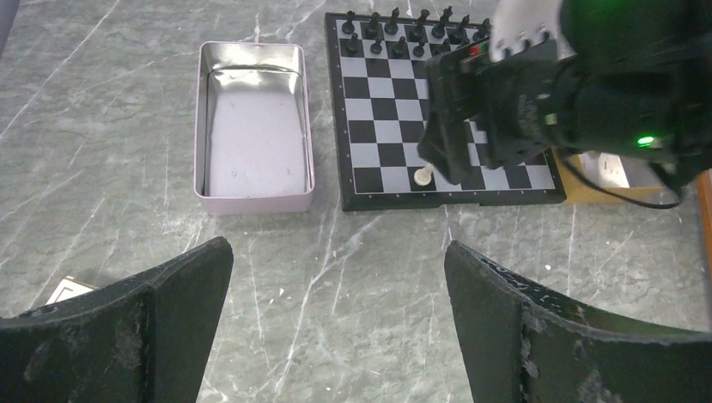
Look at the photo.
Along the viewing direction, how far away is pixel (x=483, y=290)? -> Roughly 10.6 centimetres.
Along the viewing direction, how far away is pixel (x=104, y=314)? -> Roughly 7.3 centimetres.
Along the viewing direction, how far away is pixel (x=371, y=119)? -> Roughly 45.1 centimetres.
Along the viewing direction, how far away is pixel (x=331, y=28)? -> Roughly 49.5 centimetres.
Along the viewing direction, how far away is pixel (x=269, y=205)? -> Roughly 38.0 centimetres.
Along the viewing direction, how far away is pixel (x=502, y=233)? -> Roughly 44.5 centimetres.
